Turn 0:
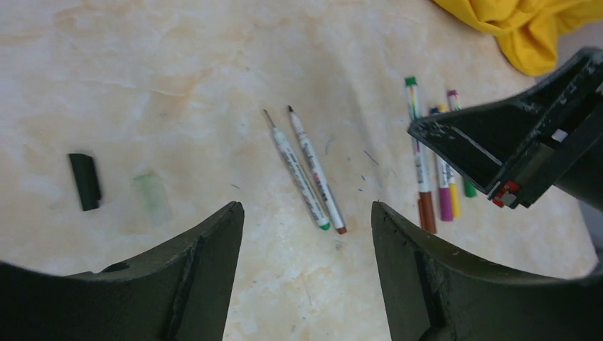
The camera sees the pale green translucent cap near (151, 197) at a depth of 24 cm.
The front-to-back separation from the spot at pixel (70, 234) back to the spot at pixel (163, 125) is 4 cm.
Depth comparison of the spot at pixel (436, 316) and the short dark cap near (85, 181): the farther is the short dark cap near (85, 181).
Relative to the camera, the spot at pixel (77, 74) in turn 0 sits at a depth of 23 cm.
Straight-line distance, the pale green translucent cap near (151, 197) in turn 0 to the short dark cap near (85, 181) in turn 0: 4 cm.
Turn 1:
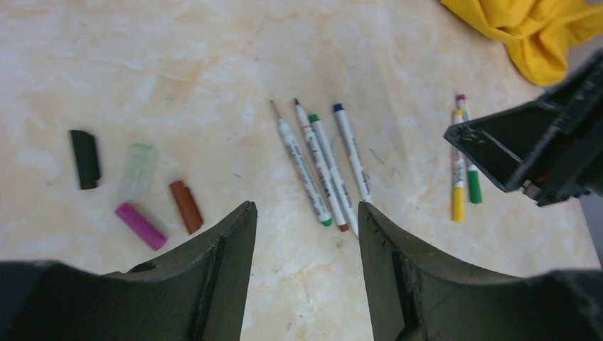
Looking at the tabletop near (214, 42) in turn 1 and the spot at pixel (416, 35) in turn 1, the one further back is the spot at pixel (416, 35) in turn 1.
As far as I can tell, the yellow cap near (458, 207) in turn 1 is 37 cm from the camera.
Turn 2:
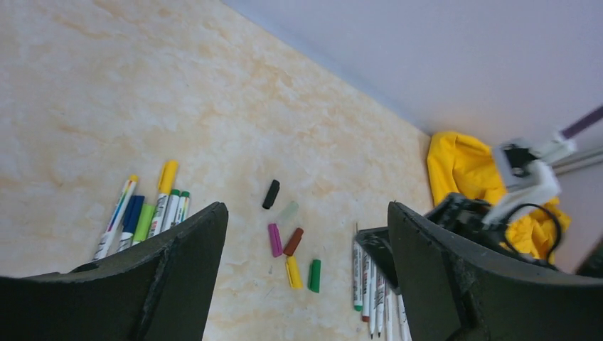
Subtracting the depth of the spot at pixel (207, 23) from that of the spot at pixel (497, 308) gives -41 cm.
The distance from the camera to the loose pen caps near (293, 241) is 40 cm.
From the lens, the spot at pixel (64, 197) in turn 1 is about 21 cm away.
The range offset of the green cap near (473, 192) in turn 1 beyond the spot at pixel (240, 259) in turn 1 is 27 cm.
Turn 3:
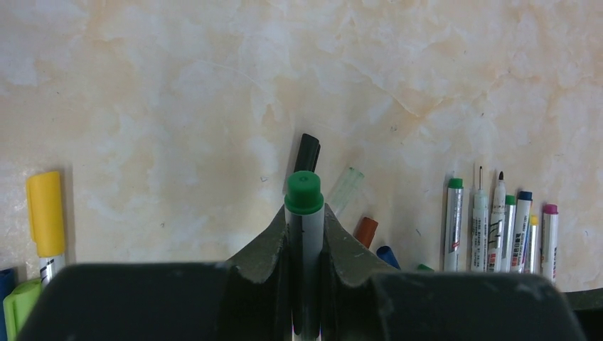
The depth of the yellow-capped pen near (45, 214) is 15 cm.
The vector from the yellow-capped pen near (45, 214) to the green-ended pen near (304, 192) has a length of 14 cm.
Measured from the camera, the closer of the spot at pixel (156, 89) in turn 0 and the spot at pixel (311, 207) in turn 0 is the spot at pixel (156, 89) in turn 0.
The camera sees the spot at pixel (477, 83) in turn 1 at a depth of 42 cm.
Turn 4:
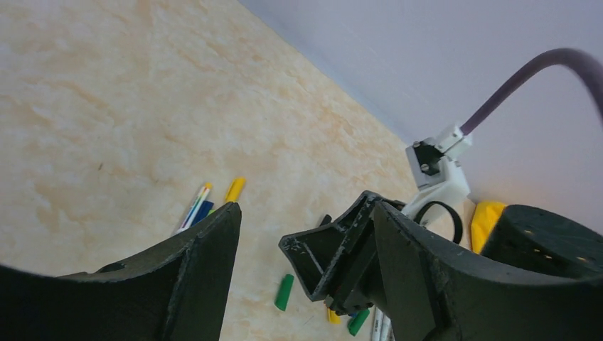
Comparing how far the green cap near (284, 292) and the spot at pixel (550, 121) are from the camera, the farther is the spot at pixel (550, 121).
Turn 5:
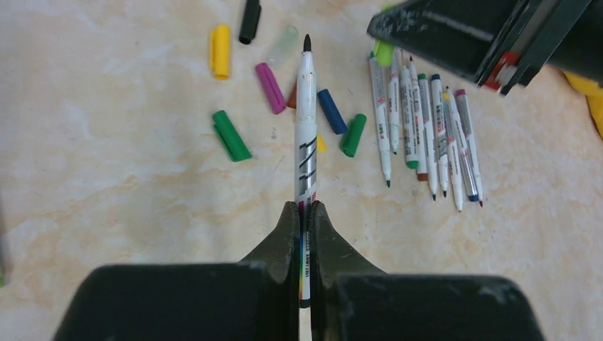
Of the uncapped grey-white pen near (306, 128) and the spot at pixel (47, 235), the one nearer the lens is the uncapped grey-white pen near (306, 128).
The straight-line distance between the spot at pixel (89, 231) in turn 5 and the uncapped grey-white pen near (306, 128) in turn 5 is 16 cm.
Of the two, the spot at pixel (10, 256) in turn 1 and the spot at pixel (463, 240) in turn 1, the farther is the spot at pixel (463, 240) in turn 1.
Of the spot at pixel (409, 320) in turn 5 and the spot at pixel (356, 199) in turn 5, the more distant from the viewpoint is the spot at pixel (356, 199) in turn 5.
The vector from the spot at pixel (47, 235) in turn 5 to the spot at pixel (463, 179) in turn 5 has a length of 37 cm.
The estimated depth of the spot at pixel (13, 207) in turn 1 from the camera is 20 cm.
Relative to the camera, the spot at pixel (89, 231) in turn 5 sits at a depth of 19 cm.
